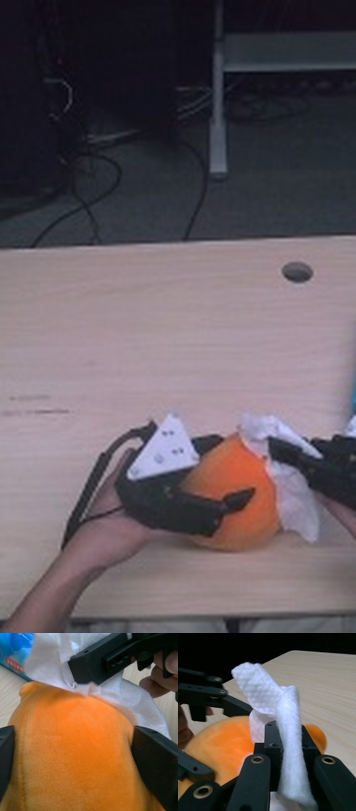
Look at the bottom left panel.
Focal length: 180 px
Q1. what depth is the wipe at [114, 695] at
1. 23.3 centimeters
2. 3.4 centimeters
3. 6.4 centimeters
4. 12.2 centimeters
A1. 4. 12.2 centimeters

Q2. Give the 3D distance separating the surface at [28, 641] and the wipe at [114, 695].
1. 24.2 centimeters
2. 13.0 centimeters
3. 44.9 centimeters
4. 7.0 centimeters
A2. 1. 24.2 centimeters

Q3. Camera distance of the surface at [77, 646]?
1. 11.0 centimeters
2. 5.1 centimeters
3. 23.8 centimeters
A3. 1. 11.0 centimeters

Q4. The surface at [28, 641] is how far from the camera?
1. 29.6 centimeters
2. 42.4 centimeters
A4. 1. 29.6 centimeters

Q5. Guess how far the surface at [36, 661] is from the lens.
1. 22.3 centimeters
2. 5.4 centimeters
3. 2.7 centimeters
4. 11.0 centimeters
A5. 4. 11.0 centimeters

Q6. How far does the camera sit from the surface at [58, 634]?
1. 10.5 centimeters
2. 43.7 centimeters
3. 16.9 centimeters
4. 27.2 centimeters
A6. 1. 10.5 centimeters

